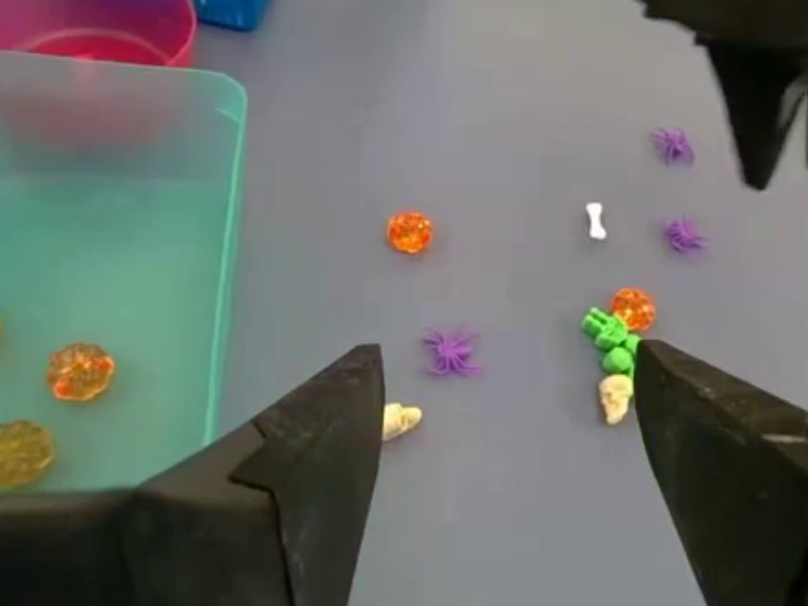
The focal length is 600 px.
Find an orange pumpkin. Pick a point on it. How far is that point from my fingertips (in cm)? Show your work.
Where the fingertips would meet: pixel (508, 379), depth ≈ 10.9 cm
Orange pumpkin: pixel (412, 234), depth ≈ 31.7 cm
Forward = object depth − fingertip depth = 31.7 − 10.9 = 20.8 cm
Right of the fingertips ≈ -3.0 cm
Down from the fingertips ≈ -4.1 cm
Distance = √(forward² + right² + down²) = √(20.8² + (-3.0)² + (-4.1)²) = 21.4 cm
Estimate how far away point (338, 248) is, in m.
0.309
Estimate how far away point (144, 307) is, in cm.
26.7
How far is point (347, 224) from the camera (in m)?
0.319
